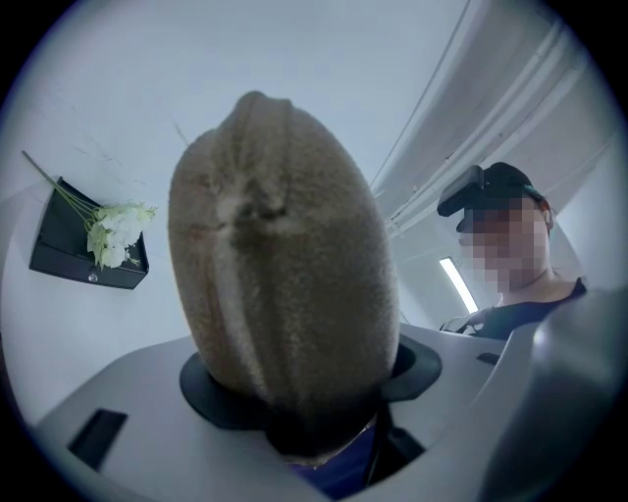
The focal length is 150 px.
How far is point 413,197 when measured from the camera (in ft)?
5.034

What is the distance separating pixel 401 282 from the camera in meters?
2.848

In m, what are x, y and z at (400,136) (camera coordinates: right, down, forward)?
(0.602, -0.782, 0.788)

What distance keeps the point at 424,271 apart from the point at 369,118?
266.3 centimetres

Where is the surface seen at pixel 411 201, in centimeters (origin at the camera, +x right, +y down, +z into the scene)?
(121.4, -59.8, 159.4)

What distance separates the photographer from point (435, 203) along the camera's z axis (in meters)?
1.360

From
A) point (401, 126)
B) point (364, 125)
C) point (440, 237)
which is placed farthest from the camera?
point (440, 237)

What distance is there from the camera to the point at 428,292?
234.5 centimetres

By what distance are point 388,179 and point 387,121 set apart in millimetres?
1124

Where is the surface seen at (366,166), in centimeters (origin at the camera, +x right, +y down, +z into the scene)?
(35.8, -56.6, 89.4)

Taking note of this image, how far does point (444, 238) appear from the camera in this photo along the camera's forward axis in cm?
177.3

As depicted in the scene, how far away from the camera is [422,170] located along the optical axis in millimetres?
1541

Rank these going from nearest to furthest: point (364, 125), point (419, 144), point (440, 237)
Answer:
point (364, 125) < point (419, 144) < point (440, 237)

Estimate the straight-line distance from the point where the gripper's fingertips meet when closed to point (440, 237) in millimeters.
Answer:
2559

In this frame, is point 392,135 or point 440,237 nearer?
point 392,135

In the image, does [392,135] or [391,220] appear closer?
[392,135]

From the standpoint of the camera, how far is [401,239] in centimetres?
243.6

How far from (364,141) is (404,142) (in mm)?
645

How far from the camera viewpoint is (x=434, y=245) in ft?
6.395

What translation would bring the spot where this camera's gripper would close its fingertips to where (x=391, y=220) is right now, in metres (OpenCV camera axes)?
(1.156, -0.498, 1.948)

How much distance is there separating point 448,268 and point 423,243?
0.574 metres

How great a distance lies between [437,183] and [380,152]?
0.945 meters

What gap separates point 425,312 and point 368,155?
10.827ft

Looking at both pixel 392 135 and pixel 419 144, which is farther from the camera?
pixel 419 144

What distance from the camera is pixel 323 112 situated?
1.187 feet
